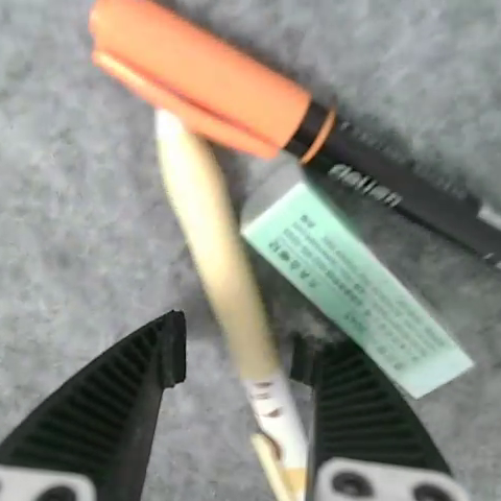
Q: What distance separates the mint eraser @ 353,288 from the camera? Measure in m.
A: 0.101 m
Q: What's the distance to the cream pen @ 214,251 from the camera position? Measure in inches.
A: 4.1 in
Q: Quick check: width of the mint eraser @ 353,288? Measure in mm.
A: 17 mm
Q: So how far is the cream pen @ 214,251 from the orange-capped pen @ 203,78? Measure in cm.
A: 3.6 cm
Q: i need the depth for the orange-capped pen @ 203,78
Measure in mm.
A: 86 mm
